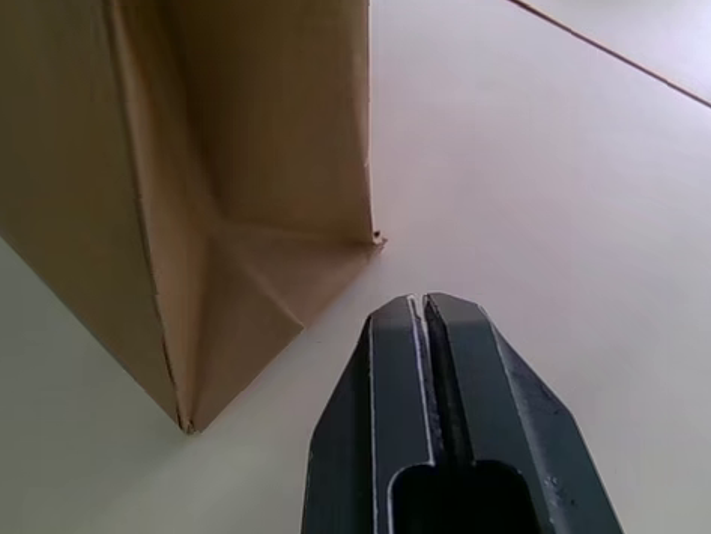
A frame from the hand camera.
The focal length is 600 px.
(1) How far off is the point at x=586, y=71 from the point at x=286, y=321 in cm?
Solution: 17.0 centimetres.
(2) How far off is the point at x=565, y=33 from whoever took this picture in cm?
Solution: 25.1 centimetres.
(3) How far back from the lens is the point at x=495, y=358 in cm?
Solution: 7.2 centimetres.
